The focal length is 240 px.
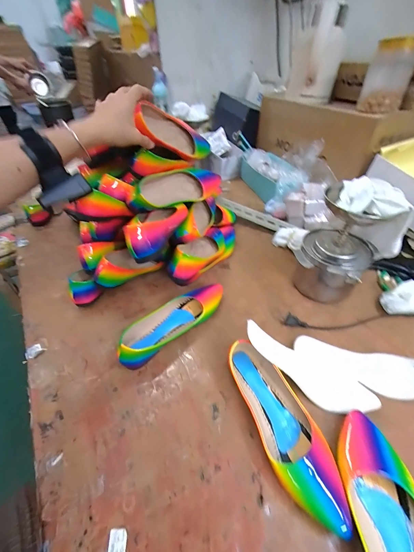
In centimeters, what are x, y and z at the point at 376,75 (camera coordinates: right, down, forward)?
(43.5, -51.4, 60.7)

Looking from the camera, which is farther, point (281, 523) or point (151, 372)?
point (151, 372)

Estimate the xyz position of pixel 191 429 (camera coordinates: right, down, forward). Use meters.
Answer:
(-0.023, 0.236, 0.363)

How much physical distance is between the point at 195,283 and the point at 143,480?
372mm

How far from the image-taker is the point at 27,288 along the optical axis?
2.014ft

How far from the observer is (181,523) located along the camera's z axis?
29.3 centimetres

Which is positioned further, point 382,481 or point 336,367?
point 336,367

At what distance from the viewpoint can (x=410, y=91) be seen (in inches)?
23.87

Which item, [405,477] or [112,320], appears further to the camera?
[112,320]

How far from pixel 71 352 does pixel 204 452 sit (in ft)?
1.027

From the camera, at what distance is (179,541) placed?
28.2 centimetres

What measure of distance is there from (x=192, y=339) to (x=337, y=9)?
3.176ft

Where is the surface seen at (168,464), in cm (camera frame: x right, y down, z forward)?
(-5.4, 26.5, 33.3)

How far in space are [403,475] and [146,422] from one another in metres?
0.354

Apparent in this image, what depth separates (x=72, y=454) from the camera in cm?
34.4

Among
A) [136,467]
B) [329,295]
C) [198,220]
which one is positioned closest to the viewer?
[136,467]

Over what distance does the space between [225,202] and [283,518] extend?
70.6cm

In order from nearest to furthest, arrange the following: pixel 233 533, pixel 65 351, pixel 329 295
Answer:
pixel 233 533 → pixel 65 351 → pixel 329 295

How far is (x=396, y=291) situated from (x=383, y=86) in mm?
537

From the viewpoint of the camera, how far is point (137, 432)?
14.36 inches

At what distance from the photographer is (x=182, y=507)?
0.303m

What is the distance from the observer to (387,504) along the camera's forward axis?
0.290m

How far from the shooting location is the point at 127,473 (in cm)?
32.8
